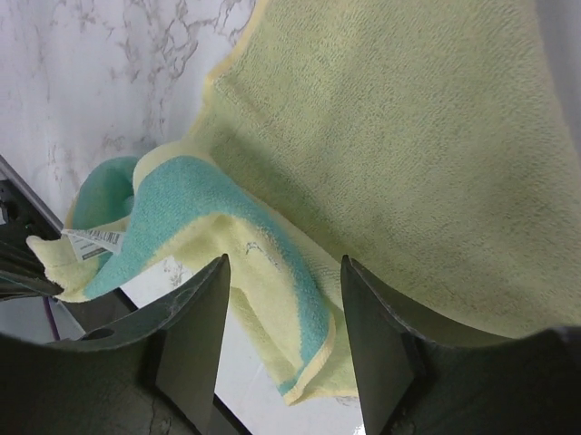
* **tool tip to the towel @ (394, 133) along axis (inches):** 1.9
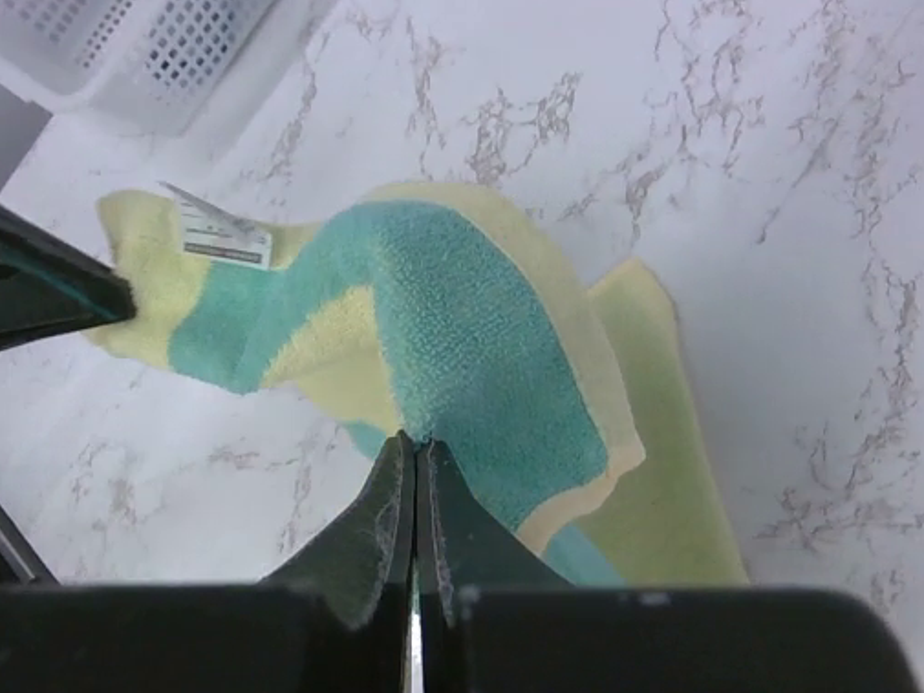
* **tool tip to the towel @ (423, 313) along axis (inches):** 1.2
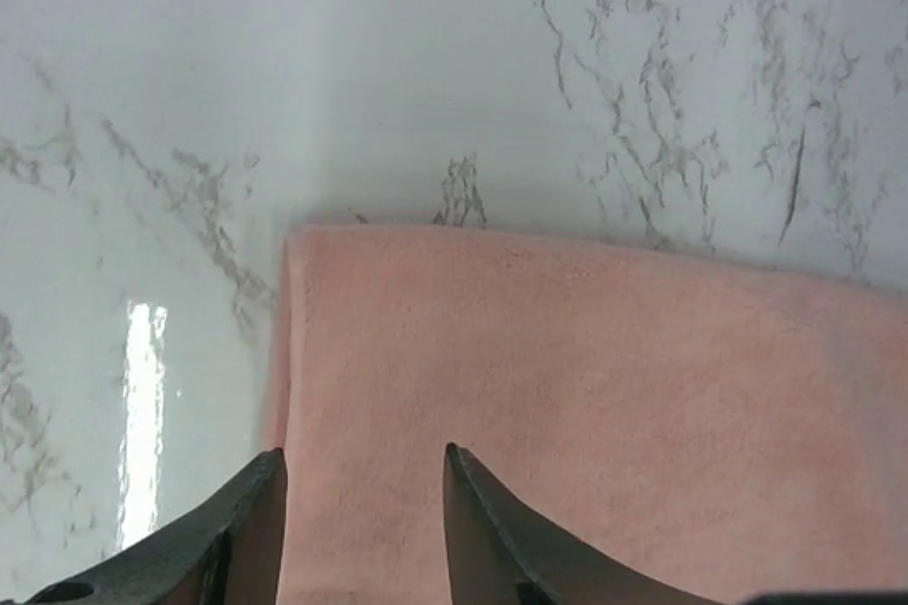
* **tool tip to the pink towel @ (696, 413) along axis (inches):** 4.0
